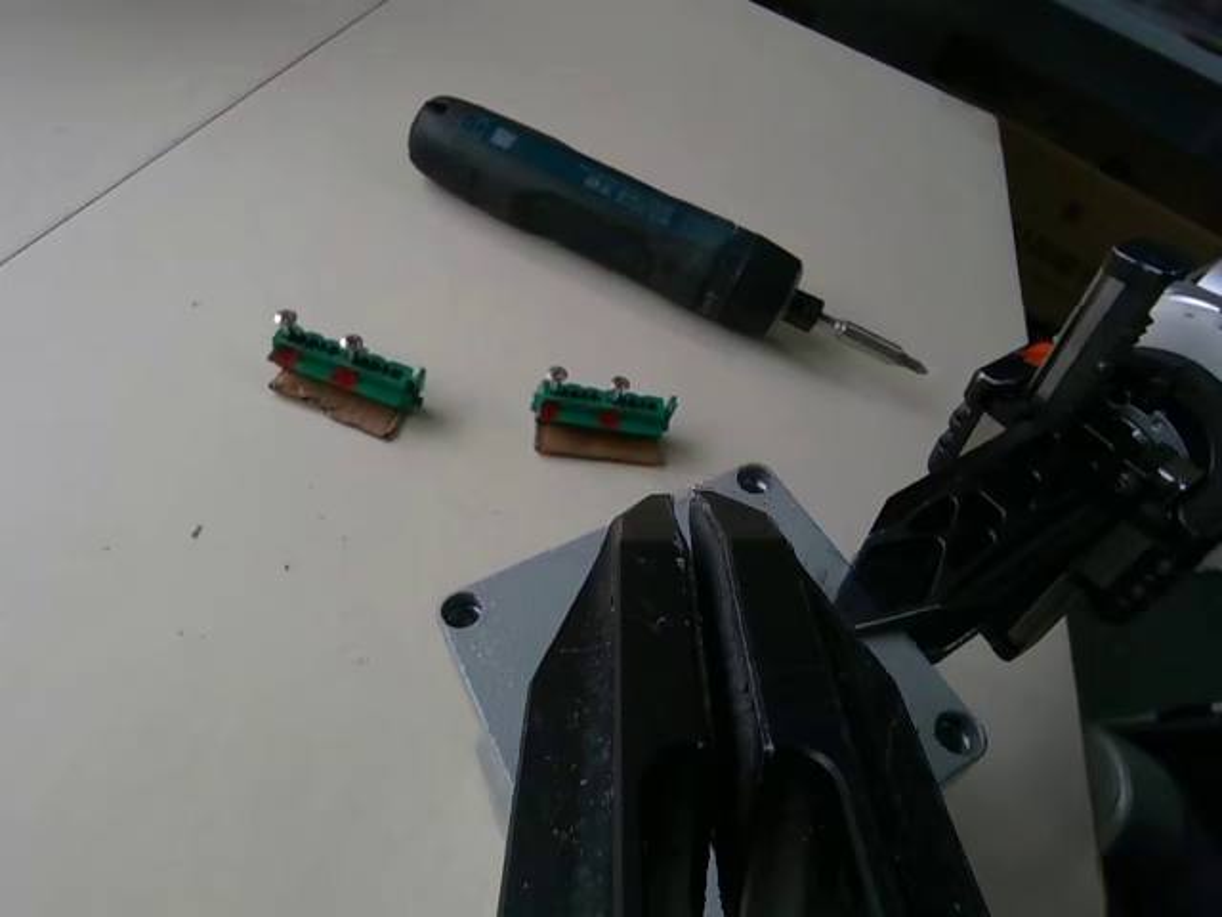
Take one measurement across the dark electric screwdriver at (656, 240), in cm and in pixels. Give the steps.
Actual size ≈ 23.0 cm
Edge pixels: (411, 126), (918, 363)
Apparent size = √((918 - 411)² + (363 - 126)²) = 560 px
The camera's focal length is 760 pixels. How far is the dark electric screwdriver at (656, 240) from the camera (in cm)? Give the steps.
Depth = focal length × actual size / apparent size = 760 × 23.0 / 560 = 31.2 cm
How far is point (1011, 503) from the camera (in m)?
0.149
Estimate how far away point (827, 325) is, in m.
0.316
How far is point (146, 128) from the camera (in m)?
0.291
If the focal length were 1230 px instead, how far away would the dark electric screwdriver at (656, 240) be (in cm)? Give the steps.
Depth = focal length × actual size / apparent size = 1230 × 23.0 / 560 = 50.5 cm
